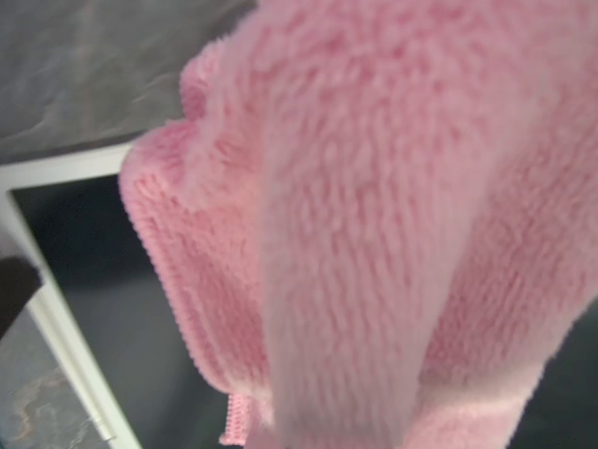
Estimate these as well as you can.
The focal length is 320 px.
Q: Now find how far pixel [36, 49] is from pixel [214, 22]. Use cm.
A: Around 6.7 cm, point to point.
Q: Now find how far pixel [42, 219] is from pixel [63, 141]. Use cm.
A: Around 3.7 cm, point to point.
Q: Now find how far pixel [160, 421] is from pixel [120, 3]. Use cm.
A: Around 16.7 cm, point to point.
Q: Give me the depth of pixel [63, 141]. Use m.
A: 0.123 m or so.
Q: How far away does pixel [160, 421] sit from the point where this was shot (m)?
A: Roughly 0.167 m from the viewpoint.
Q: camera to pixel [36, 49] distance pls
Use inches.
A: 4.4 in, roughly.
